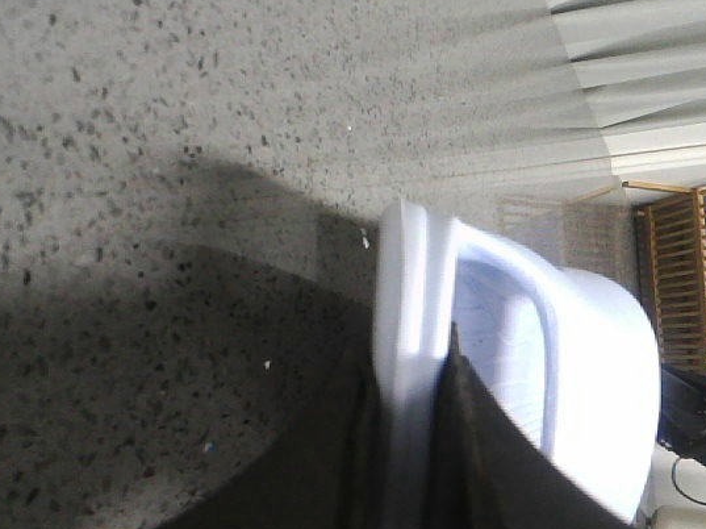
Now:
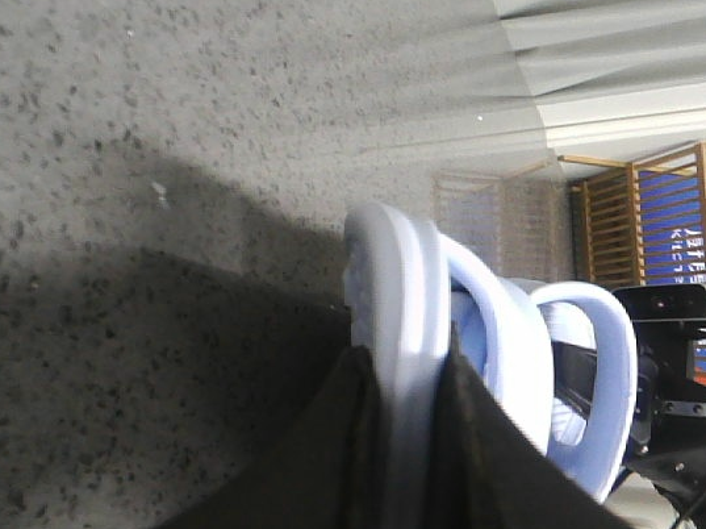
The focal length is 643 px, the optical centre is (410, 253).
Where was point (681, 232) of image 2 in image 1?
out of view
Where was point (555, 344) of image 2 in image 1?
hidden
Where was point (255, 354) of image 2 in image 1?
hidden
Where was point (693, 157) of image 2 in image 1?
out of view
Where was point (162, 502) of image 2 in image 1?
hidden
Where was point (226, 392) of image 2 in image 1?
hidden
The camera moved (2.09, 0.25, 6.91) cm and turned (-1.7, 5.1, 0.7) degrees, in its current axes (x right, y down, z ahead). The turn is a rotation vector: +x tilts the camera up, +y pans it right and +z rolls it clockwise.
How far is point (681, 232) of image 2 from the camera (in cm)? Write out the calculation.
Same point in image 1: out of view, so can't triangulate
Estimated depth: about 119.1 cm
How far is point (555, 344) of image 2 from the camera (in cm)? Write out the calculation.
Same point in image 1: hidden, so can't triangulate
Estimated depth: about 35.4 cm
